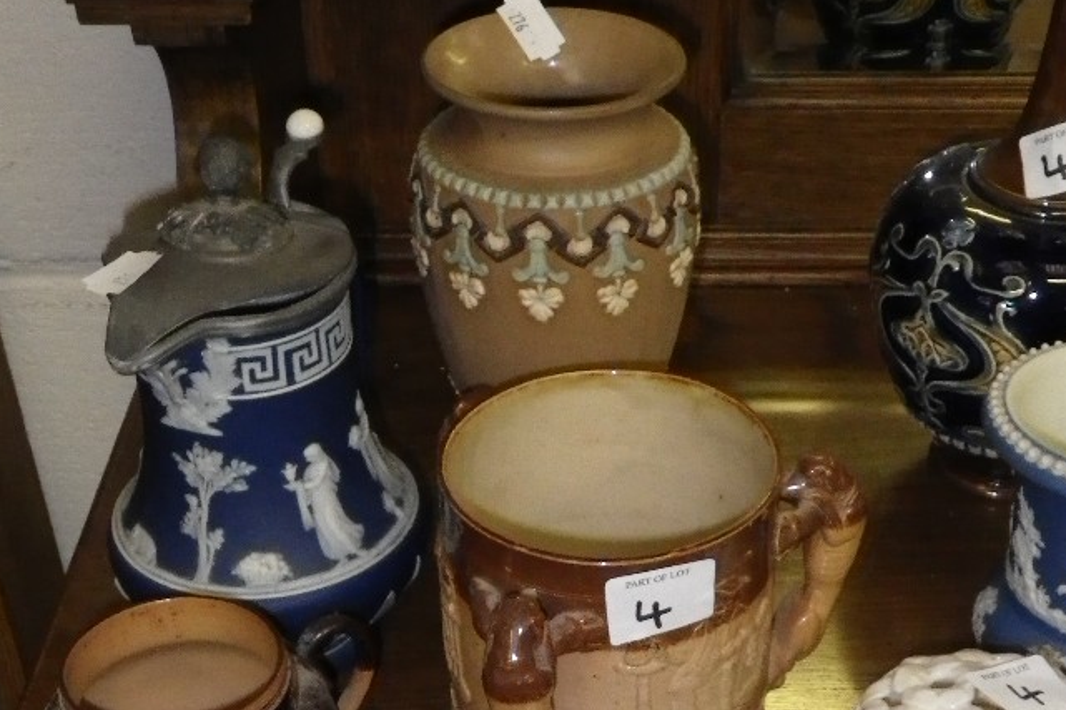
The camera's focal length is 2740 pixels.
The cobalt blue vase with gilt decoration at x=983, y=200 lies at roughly 1.12 meters from the camera.
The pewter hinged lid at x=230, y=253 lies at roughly 1.01 meters from the camera.
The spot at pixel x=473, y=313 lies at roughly 1.11 meters from the camera.
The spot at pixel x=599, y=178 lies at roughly 1.07 meters from the camera.
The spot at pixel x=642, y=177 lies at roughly 1.08 meters from the camera.
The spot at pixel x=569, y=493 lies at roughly 1.05 meters from the camera.
